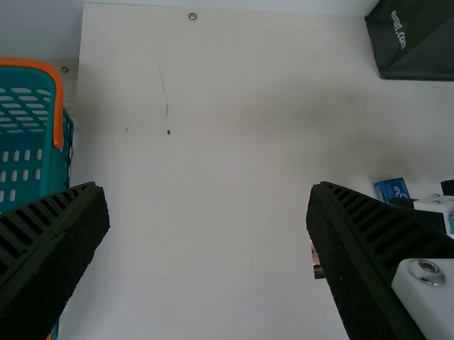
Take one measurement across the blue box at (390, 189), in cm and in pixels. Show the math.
Actual size ≈ 4.0 cm
Edge pixels: (376, 193), (405, 187)
Size in the image = √((405 - 376)² + (193 - 187)²) = 30 px
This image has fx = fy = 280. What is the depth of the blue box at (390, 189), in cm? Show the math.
Distance = focal length · actual size / size in the image = 280 · 4.0 / 30 = 37.3 cm
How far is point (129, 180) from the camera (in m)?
0.368
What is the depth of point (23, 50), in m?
0.506
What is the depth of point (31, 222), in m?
0.084
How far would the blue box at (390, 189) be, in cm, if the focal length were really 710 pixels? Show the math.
Distance = focal length · actual size / size in the image = 710 · 4.0 / 30 = 94.7 cm
